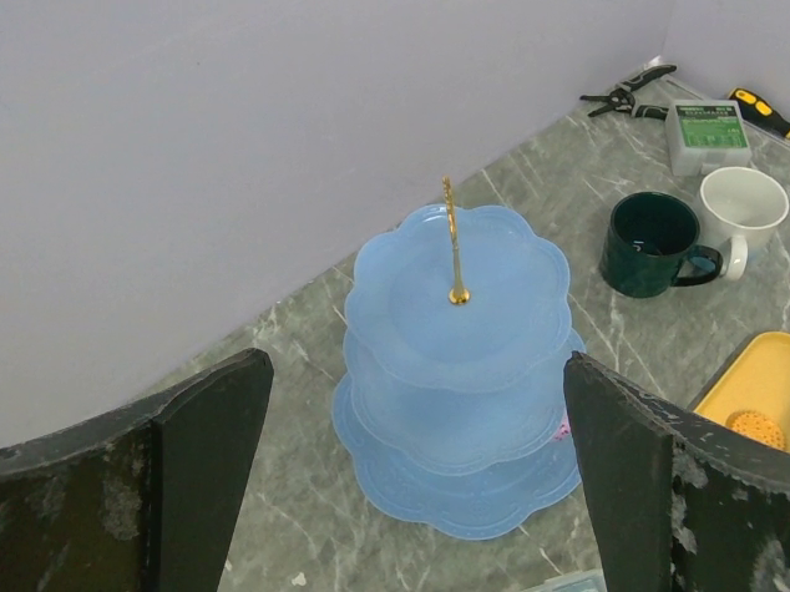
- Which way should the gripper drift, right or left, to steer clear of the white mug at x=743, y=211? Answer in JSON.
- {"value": "left"}
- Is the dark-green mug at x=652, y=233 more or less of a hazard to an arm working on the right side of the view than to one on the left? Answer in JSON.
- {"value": "more"}
